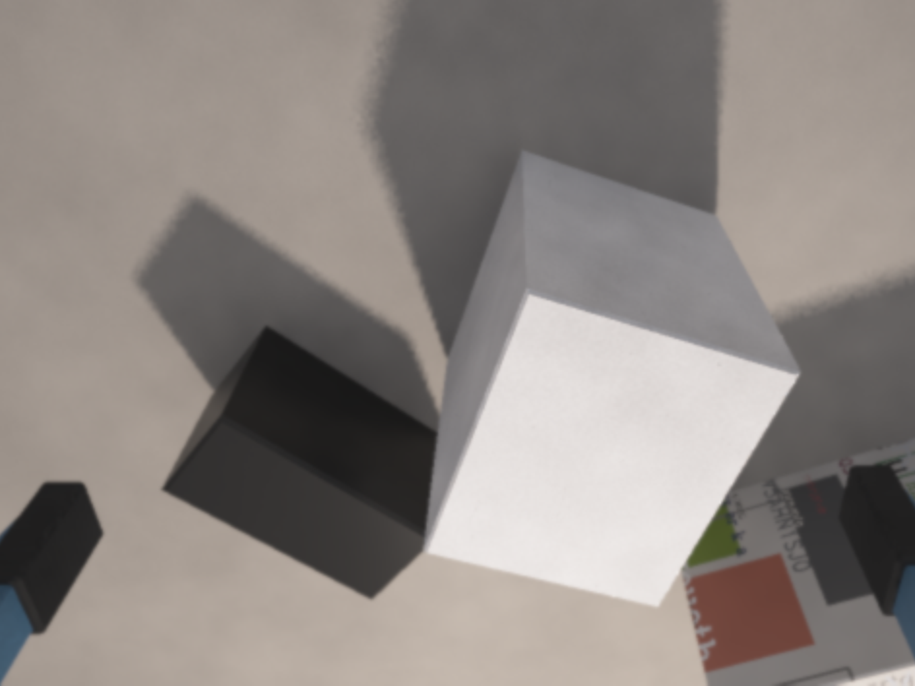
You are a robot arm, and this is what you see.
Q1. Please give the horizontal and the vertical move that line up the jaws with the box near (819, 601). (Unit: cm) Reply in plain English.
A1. 9.4 cm right and 11.4 cm down, roughly.

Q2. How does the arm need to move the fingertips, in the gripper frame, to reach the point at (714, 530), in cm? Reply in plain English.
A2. Head 7.1 cm right, 12.2 cm down and 12.0 cm forward.

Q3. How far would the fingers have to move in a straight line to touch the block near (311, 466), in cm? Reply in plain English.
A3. About 12.1 cm straight-line.

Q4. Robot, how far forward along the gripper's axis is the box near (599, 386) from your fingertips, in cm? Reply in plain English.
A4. Looks like 5.2 cm.

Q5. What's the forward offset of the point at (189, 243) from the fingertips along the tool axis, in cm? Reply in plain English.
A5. About 13.5 cm.

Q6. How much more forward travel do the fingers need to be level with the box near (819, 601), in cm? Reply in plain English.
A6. Approx. 8.1 cm.

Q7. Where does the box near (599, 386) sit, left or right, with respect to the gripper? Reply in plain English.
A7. Right for the box near (599, 386).

